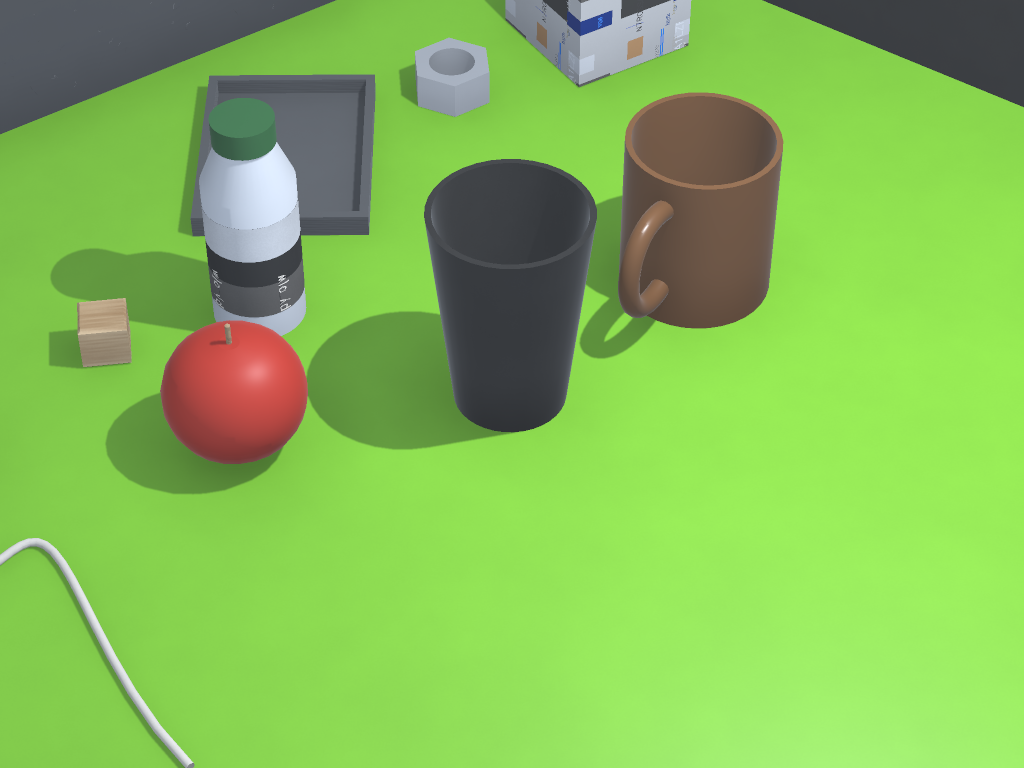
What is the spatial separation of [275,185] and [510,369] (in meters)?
0.139

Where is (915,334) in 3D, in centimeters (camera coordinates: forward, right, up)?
(113.7, 19.5, 2.4)

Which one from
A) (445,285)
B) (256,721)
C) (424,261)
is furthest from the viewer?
(424,261)

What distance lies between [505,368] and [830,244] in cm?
21.9

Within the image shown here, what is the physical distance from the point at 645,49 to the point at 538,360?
0.300 meters

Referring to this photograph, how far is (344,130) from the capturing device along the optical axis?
1.248 meters

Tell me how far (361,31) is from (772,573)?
45.1cm

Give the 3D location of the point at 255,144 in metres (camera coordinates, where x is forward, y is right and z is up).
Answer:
(1.063, -0.116, 0.108)

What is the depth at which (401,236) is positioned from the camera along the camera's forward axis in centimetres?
118.9

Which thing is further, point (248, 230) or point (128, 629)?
point (248, 230)

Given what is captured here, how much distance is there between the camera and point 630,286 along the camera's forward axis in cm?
108.6

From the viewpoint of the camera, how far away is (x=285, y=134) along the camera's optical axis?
124.5 centimetres

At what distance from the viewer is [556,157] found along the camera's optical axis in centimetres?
123.6

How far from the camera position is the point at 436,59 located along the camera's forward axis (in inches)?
50.12

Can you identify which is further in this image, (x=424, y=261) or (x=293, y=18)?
(x=293, y=18)

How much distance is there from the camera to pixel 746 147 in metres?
1.142

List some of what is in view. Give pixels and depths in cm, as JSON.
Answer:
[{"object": "nut", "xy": [452, 77], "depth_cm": 125.3}, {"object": "mug", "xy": [698, 229], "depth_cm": 109.7}]

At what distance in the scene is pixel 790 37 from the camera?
1.315 meters
